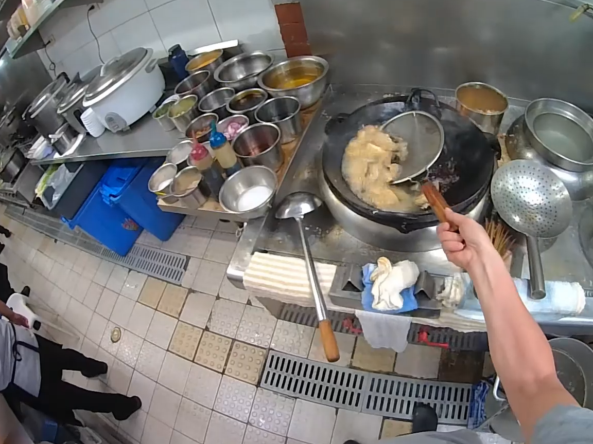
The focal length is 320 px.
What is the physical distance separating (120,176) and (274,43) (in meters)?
1.19

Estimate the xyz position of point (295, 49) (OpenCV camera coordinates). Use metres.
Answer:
(-0.034, -0.790, 1.304)

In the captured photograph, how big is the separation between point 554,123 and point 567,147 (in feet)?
0.32

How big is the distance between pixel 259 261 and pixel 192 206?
35.7 centimetres

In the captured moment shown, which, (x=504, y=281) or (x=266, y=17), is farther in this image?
(x=266, y=17)

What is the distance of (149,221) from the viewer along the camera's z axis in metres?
2.03

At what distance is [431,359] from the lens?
1.23m

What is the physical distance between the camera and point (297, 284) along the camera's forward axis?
29.29 inches

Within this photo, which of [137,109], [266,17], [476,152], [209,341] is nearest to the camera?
[476,152]

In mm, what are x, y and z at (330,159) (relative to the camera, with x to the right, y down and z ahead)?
(87, -167, 831)

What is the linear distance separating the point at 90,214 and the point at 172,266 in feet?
3.70

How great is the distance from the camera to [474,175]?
2.391 ft

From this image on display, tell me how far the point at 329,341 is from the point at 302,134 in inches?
29.17

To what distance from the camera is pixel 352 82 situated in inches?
51.36

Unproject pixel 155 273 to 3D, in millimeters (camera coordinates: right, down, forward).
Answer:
(-990, 345, 2022)

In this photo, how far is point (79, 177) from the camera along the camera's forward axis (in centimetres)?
173.5

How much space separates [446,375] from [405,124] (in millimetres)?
1095

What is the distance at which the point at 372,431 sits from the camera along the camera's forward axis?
1.12 metres

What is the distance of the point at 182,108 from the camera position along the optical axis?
1.21 metres

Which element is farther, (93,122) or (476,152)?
(93,122)

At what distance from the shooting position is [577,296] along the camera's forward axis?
467 millimetres

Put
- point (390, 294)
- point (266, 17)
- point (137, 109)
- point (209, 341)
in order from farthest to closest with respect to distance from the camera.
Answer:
point (209, 341) → point (137, 109) → point (266, 17) → point (390, 294)
